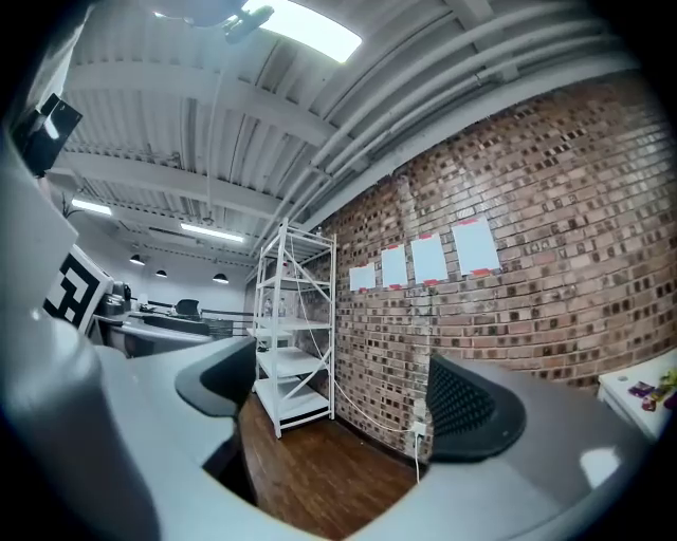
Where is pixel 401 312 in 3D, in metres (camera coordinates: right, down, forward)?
(0.426, 0.324, 1.026)

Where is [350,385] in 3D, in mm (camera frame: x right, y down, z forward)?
(105, 1071, 1225)

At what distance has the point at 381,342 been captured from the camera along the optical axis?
1097 mm

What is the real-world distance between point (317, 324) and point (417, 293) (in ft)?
3.022

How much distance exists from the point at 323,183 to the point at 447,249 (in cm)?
155.8

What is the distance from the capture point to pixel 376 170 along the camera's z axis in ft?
4.833

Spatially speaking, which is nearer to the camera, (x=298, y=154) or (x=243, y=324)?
(x=298, y=154)

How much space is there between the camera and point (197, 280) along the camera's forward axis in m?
4.131

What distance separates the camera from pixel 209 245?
388.0 cm

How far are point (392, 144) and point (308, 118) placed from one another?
85.7 cm

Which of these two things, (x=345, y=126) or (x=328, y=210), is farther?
(x=328, y=210)

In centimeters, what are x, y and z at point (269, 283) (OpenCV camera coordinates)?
(-68.0, 18.5, 148.7)

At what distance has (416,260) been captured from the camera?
39.76 inches

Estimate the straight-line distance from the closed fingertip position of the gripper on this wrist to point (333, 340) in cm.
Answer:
153.4

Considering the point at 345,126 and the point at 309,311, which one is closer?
the point at 345,126

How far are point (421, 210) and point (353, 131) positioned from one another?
1.227 m

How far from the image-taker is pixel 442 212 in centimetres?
90.3

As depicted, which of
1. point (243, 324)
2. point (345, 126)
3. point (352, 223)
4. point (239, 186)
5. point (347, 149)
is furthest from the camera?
point (243, 324)

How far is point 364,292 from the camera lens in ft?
4.368

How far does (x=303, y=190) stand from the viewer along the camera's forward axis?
2372 mm

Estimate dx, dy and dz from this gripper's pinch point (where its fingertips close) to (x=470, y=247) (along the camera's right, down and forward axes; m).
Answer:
(0.740, -0.148, 0.640)

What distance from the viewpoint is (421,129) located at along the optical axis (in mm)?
1073

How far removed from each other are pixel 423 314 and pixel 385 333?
326 mm

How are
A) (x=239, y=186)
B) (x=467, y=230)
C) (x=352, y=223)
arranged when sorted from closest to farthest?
(x=467, y=230)
(x=352, y=223)
(x=239, y=186)

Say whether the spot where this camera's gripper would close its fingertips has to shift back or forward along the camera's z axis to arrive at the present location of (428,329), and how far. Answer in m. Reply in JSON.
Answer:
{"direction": "forward", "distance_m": 0.747}

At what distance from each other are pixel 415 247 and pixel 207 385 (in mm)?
1156

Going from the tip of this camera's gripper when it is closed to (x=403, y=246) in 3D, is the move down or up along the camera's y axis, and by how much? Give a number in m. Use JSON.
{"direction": "up", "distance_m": 0.184}
